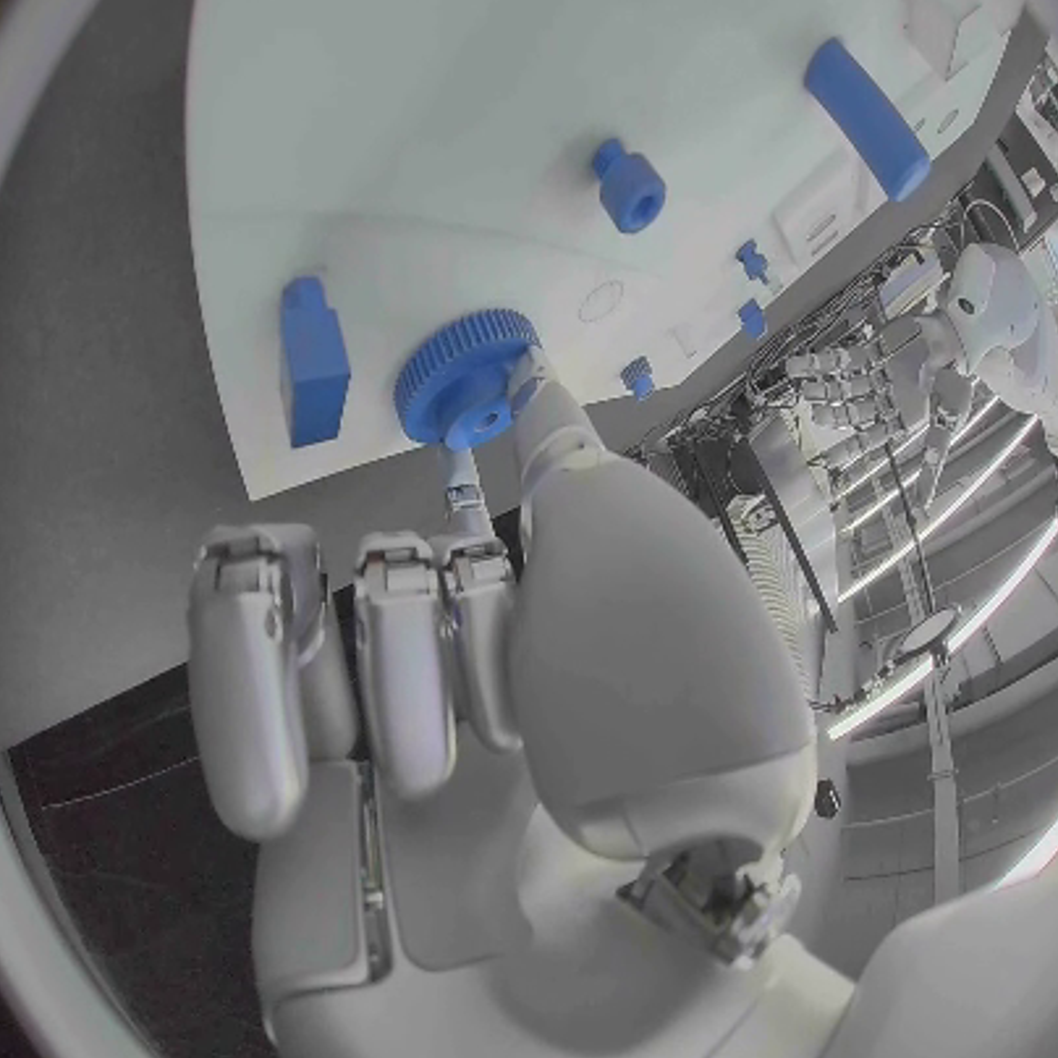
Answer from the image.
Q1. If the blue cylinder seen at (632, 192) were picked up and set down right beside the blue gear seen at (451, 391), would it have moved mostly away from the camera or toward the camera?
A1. Away from the camera

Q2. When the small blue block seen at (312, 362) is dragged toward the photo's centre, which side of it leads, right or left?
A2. Right

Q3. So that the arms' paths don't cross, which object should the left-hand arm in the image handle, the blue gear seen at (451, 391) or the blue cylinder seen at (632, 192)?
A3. The blue gear

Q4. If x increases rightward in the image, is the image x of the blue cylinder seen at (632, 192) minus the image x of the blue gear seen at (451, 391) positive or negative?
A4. Positive

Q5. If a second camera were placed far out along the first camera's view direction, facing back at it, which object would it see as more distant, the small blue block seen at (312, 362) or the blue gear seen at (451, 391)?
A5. The small blue block

